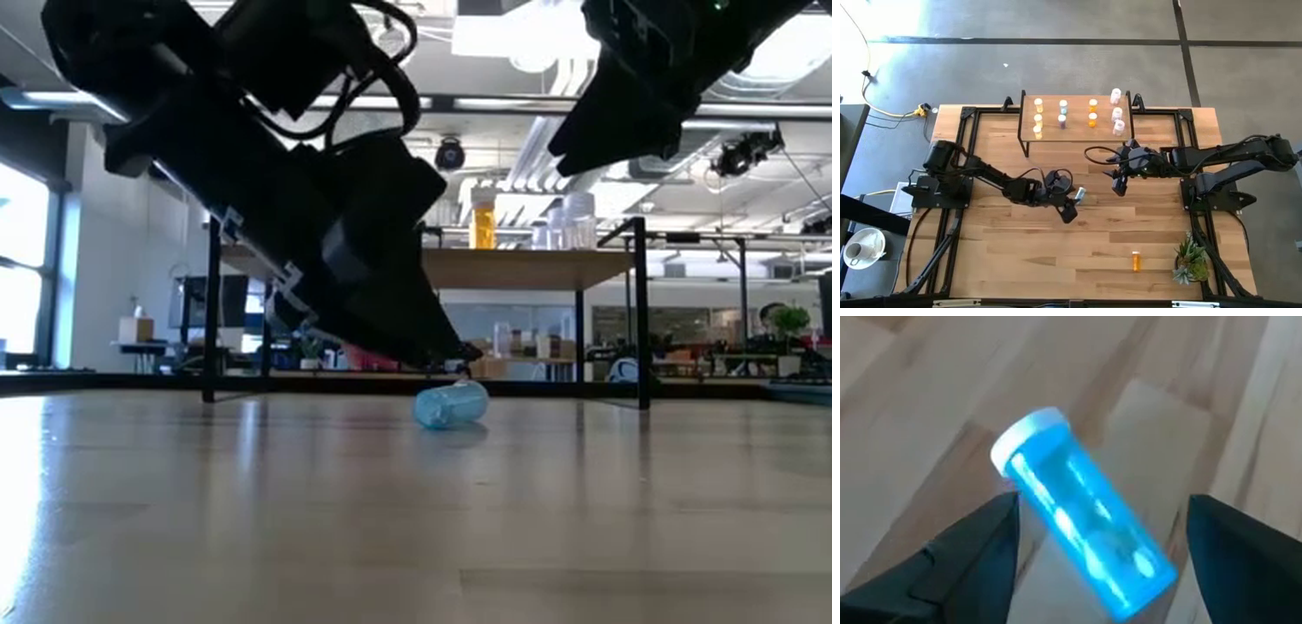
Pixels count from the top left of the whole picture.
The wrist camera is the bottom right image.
the light blue bottle @ [1081, 517] offset left or right of the fingertips: Left 0.7cm
the light blue bottle @ [1081, 517] forward distance from tips along the approach axis: 2.0cm
Aim at the light blue bottle @ [1081, 517] image vertical direction: Down
